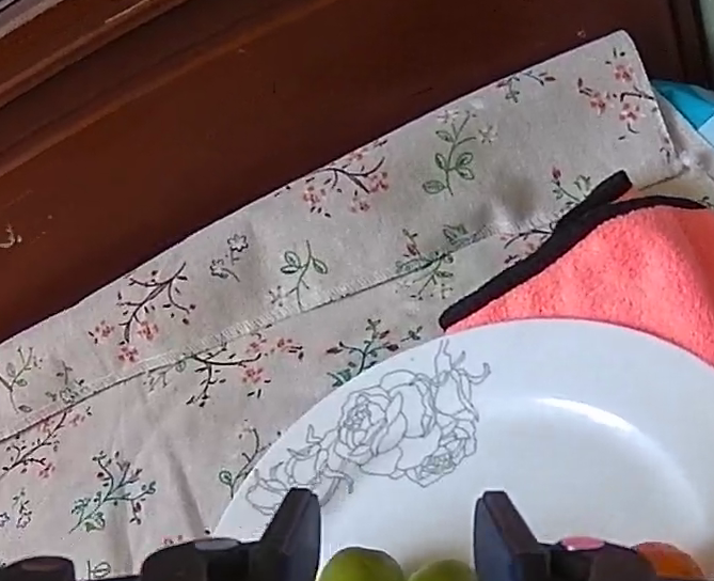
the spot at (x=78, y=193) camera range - 38.3 centimetres.
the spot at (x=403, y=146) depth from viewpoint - 37.2 centimetres.
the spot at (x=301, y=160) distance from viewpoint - 39.3 centimetres.
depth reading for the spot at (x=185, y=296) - 37.9 centimetres.
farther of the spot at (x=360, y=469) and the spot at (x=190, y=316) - The spot at (x=190, y=316).
